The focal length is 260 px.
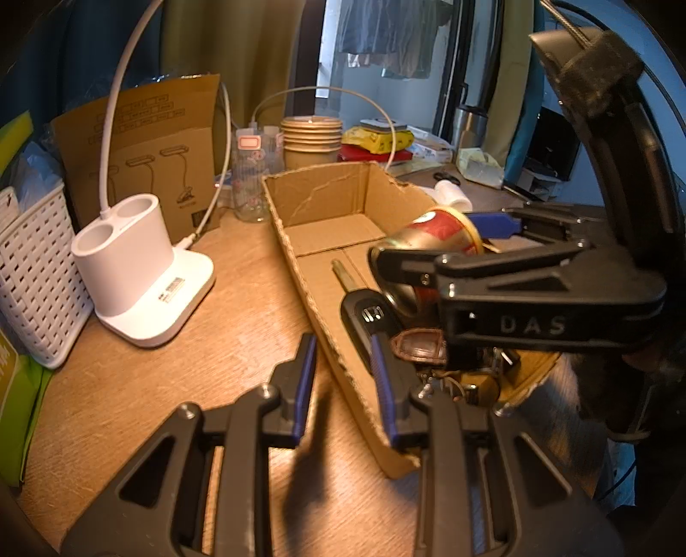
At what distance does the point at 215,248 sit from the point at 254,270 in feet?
0.193

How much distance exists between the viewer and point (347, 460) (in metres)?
0.118

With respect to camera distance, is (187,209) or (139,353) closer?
(139,353)

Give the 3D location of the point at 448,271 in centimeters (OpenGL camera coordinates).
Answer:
(4.1, 0.2, -9.4)

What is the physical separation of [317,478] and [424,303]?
0.382ft

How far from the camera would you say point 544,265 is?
6.9 cm

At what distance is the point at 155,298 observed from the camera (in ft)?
0.554

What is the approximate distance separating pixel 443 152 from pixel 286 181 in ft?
1.571

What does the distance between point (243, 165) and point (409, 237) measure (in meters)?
0.191

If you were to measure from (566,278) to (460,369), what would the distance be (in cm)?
5.9

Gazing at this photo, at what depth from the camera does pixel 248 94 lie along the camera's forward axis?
32.0cm

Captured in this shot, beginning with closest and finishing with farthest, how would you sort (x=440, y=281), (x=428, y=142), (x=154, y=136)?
(x=440, y=281)
(x=154, y=136)
(x=428, y=142)

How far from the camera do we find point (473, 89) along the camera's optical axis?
902 millimetres

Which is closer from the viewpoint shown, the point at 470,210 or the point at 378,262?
the point at 378,262

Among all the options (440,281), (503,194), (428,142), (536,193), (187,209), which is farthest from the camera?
(536,193)

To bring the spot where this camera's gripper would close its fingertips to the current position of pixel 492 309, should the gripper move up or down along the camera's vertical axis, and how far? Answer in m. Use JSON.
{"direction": "up", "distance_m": 0.025}

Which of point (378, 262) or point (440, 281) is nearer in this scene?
point (440, 281)

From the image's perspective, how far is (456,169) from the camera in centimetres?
55.4

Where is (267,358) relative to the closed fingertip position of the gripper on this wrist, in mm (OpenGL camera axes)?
(-48, -20, -32)

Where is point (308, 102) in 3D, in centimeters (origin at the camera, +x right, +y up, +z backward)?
(-7.0, 39.0, -48.9)

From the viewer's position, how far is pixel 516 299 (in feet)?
0.209

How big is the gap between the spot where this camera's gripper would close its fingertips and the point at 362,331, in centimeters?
3.8

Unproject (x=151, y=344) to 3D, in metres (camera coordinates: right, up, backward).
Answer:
(-0.134, -0.048, -0.146)

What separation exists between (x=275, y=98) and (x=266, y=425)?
0.443m

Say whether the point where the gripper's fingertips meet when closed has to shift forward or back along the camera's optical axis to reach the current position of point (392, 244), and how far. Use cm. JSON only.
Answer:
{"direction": "forward", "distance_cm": 2.0}

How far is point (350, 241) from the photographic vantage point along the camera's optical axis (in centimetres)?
26.6

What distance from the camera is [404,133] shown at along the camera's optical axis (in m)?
0.457
